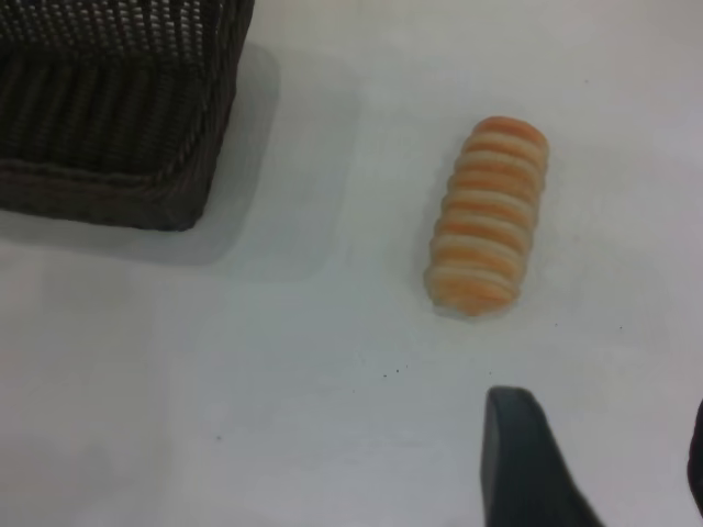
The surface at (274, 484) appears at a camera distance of 41.4 cm.
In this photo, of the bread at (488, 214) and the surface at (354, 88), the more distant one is the surface at (354, 88).
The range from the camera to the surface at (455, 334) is 44.7 cm.
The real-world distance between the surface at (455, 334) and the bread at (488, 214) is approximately 8.2 cm.
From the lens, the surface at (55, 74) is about 53.2 cm away.
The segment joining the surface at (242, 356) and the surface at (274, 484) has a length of 8.6 cm.
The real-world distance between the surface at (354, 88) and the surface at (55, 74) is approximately 23.6 cm.
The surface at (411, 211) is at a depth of 48.6 cm.
